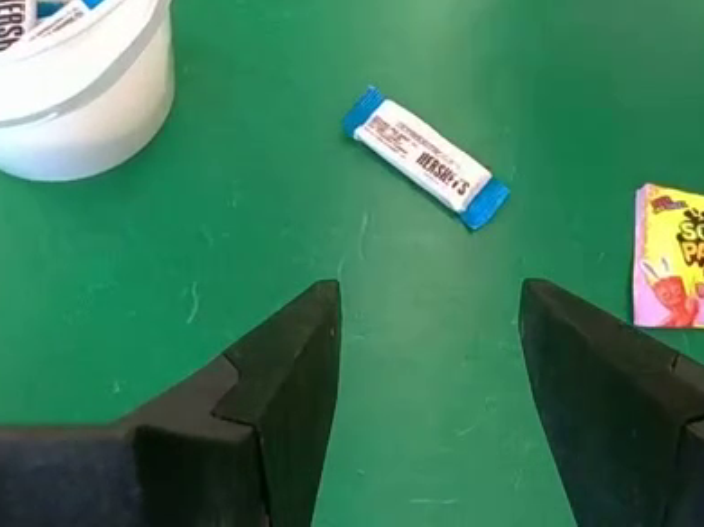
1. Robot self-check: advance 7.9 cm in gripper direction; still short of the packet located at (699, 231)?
yes
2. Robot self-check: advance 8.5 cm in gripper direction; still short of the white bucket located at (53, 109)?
yes
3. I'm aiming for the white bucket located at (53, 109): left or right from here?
I'd say left.
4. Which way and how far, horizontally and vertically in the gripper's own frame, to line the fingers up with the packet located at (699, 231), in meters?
The gripper should go 0.158 m right and 0.064 m down.
